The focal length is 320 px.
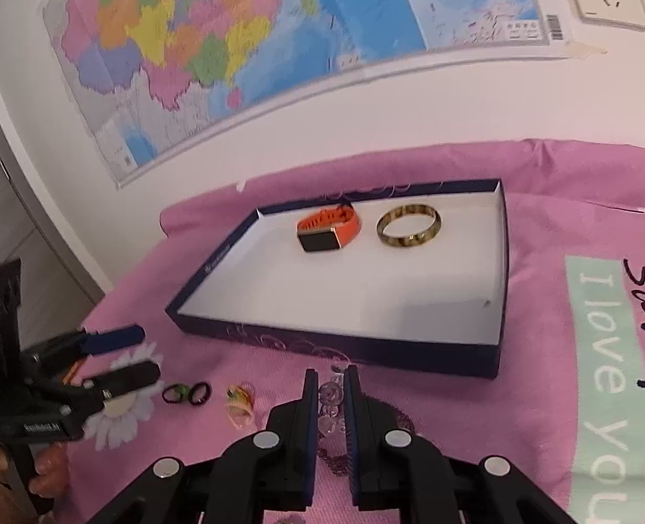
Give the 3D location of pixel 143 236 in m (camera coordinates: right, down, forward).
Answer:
(-0.517, -0.086, 0.829)

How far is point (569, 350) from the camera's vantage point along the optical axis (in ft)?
0.467

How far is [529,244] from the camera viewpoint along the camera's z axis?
22.1 cm

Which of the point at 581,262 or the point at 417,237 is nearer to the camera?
the point at 581,262

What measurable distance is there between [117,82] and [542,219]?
73.1 centimetres

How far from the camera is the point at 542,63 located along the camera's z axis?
224 mm

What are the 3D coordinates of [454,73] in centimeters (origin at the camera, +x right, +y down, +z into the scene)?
(13.8, -20.7, 28.2)

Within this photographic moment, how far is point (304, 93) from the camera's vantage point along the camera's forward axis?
1.232 feet

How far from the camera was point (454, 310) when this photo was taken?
20.2 cm

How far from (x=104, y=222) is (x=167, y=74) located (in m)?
0.710

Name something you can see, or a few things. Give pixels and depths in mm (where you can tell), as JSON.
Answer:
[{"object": "navy box lid", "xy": [379, 351], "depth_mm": 178}, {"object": "clear bead bracelet", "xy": [330, 401]}, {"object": "tortoiseshell bangle", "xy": [409, 225]}, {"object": "dark rings", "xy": [194, 393]}, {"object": "orange watch", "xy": [329, 228], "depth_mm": 301}]

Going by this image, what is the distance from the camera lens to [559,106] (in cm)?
24.2

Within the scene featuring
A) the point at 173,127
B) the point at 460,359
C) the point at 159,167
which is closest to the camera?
the point at 460,359

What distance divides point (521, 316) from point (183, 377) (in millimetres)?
271

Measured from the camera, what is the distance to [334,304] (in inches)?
9.98

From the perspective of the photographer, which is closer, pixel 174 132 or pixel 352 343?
pixel 352 343

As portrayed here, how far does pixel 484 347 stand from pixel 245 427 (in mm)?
157

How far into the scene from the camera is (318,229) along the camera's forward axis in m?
0.307
